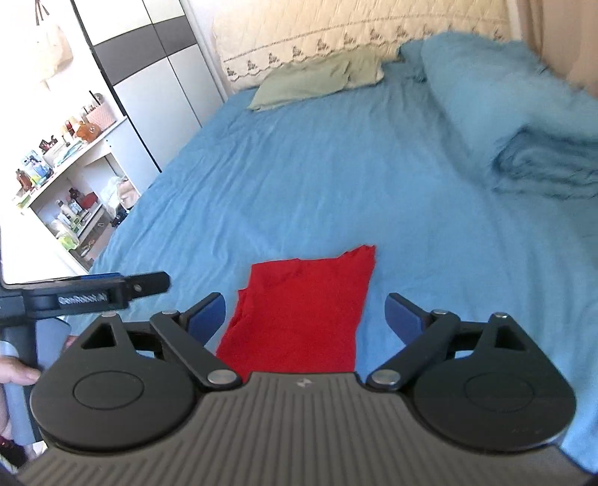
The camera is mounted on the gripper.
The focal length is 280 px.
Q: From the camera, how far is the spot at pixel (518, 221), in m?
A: Roughly 0.404 m from the viewpoint.
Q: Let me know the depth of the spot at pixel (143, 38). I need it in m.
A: 1.093 m.
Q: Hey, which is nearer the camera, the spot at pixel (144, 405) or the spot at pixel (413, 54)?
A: That's the spot at pixel (144, 405).
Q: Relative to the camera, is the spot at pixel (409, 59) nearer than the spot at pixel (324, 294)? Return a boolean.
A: False
